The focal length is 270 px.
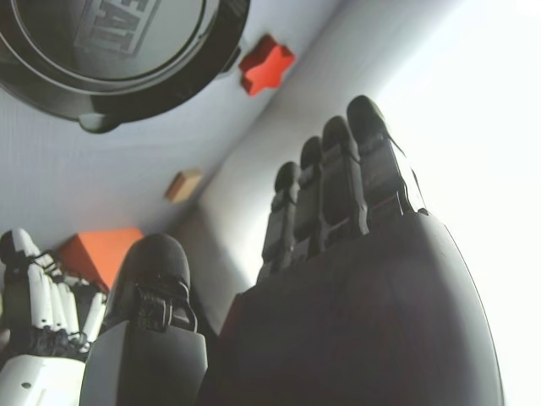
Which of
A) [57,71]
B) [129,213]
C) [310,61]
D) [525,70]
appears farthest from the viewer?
[129,213]

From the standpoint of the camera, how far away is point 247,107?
1.036 ft

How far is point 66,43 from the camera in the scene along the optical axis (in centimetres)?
15.1

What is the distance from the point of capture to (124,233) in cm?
39.0

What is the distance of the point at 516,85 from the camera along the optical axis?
0.239 m

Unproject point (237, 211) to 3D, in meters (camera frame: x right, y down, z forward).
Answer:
(-0.076, 0.001, 0.423)

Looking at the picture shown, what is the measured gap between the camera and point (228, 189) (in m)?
0.417

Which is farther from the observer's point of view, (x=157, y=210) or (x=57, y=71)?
(x=157, y=210)

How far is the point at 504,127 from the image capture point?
25.4cm

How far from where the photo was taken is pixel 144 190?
33.9 centimetres

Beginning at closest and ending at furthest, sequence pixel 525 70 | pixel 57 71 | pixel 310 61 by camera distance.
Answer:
pixel 57 71
pixel 525 70
pixel 310 61

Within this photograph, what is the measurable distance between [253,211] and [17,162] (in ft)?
0.852

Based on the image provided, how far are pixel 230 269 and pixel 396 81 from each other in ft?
1.202

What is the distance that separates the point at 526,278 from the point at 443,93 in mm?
216

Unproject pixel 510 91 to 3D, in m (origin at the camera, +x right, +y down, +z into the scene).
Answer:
(0.201, -0.107, 0.243)

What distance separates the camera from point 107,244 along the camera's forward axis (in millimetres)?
357

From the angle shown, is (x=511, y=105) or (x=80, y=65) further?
(x=511, y=105)

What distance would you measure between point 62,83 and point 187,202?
0.932 feet

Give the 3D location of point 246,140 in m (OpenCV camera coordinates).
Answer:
(-0.054, -0.095, 0.372)

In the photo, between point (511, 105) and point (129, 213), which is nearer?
point (511, 105)

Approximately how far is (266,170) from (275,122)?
6.5cm

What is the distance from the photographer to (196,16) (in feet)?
0.602

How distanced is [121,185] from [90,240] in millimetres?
97
